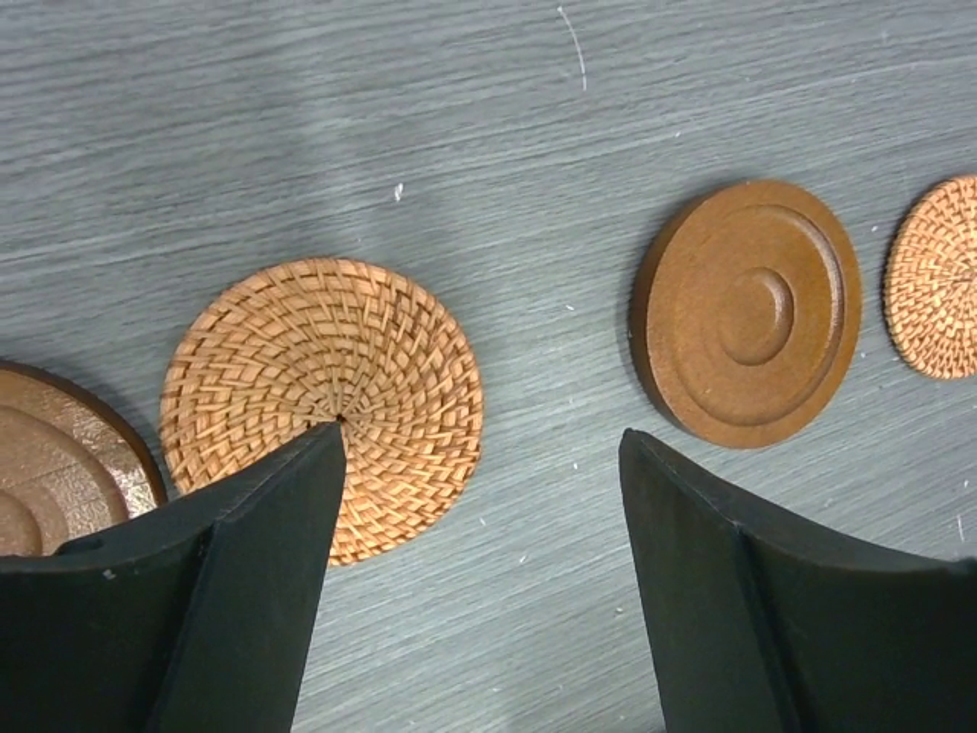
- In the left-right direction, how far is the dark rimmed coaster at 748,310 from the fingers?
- Right: 109 mm.
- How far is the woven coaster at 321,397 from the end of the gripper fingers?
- 74 mm.
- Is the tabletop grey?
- Yes, it's grey.
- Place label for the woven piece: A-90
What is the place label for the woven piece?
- A-90
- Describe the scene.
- Four round, coaster-like pieces lie on a grey wood-grain surface, two woven and two smooth brown with carved rings. One of each kind is cut off by the edge of the view. Two black gripper fingers reach in from the bottom.
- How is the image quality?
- The scene is evenly lit and clear enough to make out the textures, though a little soft.
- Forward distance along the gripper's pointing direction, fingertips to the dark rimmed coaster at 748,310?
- 93 mm.
